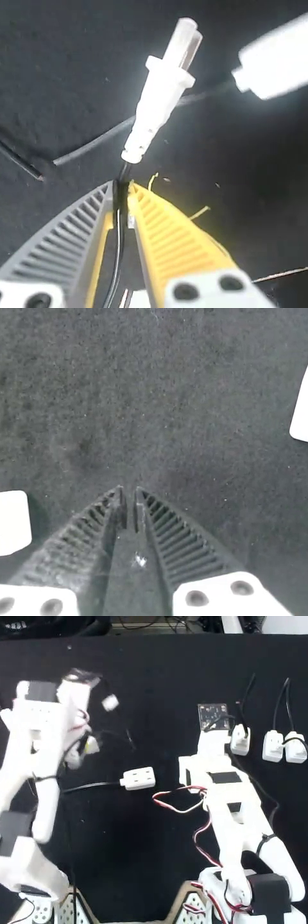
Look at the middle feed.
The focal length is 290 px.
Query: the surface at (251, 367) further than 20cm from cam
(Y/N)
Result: N
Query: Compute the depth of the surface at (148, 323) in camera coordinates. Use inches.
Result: 6.3in
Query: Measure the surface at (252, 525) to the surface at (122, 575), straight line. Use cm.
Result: 7.1cm
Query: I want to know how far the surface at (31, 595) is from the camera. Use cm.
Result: 7.4cm
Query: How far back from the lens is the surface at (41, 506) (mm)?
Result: 155mm
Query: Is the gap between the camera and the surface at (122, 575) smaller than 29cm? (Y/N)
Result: Y
